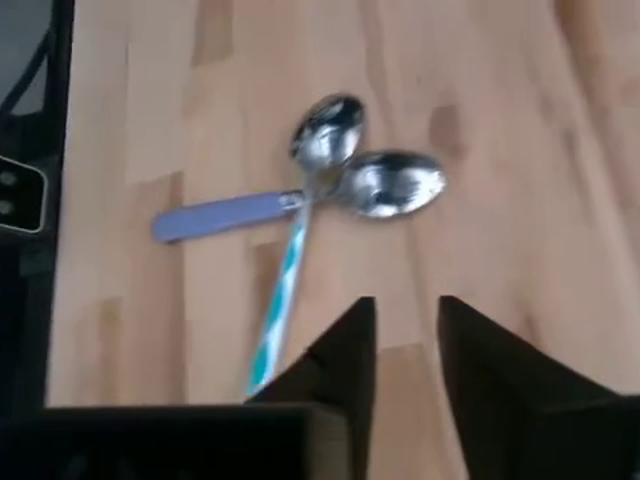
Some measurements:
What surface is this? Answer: A light wooden tabletop
In this wrist-cam shot, is the lavender spoon at (260, 202) on the left or the right side of the fingers? Answer: left
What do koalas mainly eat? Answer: Eucalyptus leaves
Relative to where the hand is now, is the blue striped spoon at (286, 272) left or right? Answer: left
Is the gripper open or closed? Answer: The gripper is open.
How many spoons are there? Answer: There are two spoons.
